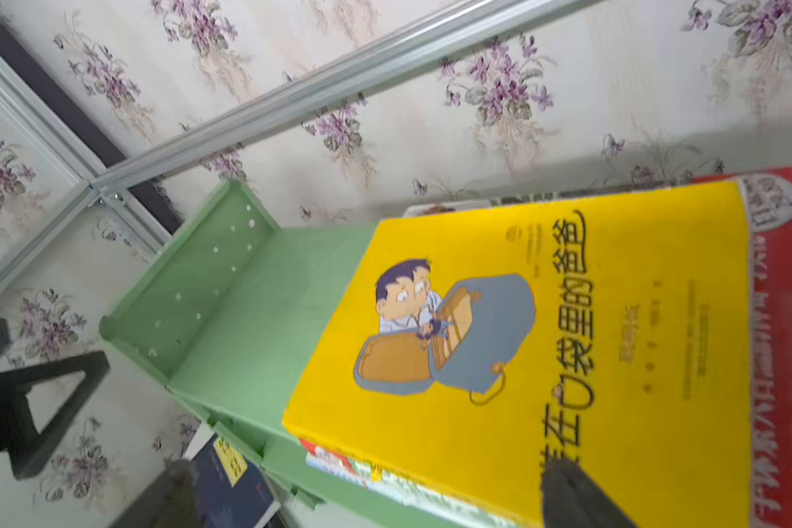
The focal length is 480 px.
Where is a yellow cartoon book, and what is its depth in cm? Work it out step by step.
Position in the image: (530, 333)
Endpoints: (294, 392), (749, 392)
Apparent size = 749 - 294 = 455 px
Real size ~ 21.1 cm
Depth = focal length * real size / apparent size = 480 * 21.1 / 455 = 22.3 cm
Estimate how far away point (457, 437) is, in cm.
21.1
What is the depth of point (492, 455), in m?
0.198
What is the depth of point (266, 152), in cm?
71.7
